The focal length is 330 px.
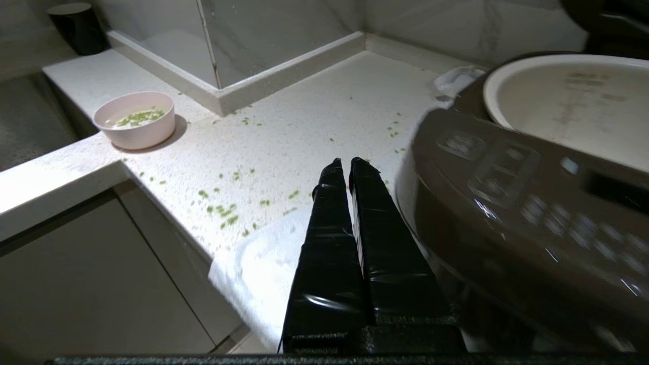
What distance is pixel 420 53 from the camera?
72.1 cm

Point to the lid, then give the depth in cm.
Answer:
(603,21), 33.2 cm

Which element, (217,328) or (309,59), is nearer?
(309,59)

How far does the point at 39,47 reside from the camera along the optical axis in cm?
81.8

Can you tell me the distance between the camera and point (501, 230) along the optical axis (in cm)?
15.1

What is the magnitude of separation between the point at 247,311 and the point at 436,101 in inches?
19.58

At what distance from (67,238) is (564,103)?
28.14 inches

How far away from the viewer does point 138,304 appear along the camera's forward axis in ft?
2.283

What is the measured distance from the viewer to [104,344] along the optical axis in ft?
2.233

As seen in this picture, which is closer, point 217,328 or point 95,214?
point 95,214

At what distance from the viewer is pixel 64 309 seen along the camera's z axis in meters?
0.575

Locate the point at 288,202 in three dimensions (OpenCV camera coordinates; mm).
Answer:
(-47, 23, 434)

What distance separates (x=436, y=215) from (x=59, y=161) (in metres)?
0.575

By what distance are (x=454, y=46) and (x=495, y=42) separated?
3.22 inches

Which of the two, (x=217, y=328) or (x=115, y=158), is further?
(x=217, y=328)

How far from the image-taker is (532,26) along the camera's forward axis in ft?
1.854

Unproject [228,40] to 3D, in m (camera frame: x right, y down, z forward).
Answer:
(-0.158, -0.240, 0.545)

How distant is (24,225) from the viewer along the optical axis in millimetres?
454
